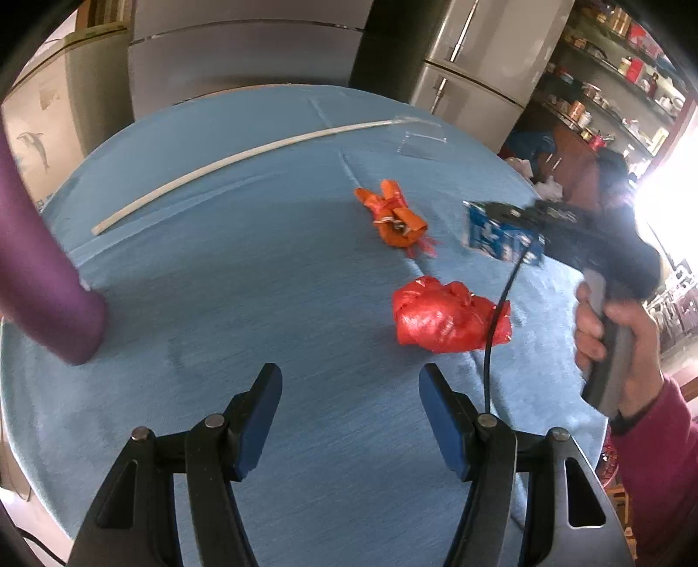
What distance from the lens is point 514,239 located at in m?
0.219

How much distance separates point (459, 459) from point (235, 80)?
0.759 meters

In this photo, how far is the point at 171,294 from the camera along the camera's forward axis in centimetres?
17.0

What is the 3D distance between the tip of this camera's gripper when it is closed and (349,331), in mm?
60

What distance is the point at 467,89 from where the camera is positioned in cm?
62.6

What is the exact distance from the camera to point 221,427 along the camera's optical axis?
6.8 cm

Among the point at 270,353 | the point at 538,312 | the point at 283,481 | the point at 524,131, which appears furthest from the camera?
the point at 524,131

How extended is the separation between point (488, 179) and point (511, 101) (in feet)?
2.438

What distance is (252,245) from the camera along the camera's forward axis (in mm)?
208

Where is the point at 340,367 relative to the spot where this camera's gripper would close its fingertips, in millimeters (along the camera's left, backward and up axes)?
(5, -43, -12)

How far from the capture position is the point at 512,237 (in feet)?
0.717

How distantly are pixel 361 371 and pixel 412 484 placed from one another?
87 millimetres

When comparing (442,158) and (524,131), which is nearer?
(442,158)

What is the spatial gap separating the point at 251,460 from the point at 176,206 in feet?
0.798

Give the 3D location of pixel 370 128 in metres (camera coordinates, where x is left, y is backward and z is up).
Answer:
(-0.037, -0.378, 0.280)

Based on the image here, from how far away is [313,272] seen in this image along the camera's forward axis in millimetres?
208

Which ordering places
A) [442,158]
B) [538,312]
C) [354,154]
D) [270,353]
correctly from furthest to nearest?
[442,158] → [354,154] → [538,312] → [270,353]

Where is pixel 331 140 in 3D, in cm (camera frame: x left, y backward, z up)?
(2.3, -32.4, 21.7)

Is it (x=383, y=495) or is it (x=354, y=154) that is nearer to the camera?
(x=383, y=495)

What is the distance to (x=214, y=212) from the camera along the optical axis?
0.710 feet

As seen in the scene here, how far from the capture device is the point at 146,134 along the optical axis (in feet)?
0.897

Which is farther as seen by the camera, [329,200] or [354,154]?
[354,154]

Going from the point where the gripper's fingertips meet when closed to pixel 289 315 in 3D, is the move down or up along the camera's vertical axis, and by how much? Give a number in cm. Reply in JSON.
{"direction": "up", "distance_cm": 2.2}

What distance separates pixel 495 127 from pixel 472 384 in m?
1.089

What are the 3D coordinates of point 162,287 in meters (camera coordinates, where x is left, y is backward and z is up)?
(0.142, -0.170, 0.008)

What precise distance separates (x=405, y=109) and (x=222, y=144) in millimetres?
430

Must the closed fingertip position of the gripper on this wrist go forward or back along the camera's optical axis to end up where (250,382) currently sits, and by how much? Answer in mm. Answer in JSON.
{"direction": "forward", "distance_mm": 25}
